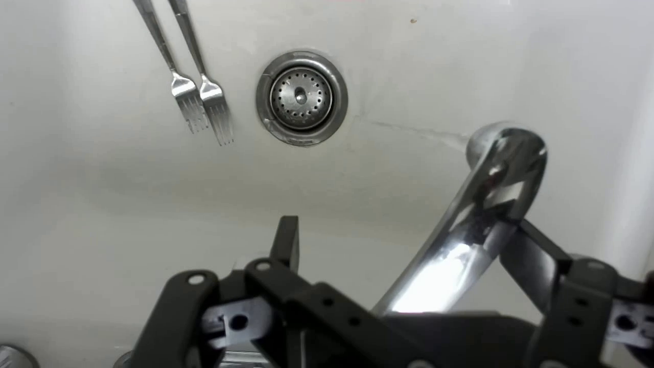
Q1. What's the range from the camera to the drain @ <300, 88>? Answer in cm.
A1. Looks like 46.4 cm.

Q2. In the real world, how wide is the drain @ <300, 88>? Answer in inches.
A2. 4.4 in, roughly.

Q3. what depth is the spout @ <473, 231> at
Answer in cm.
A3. 14.4 cm.

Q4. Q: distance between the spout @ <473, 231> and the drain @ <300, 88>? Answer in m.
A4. Estimated: 0.361 m.

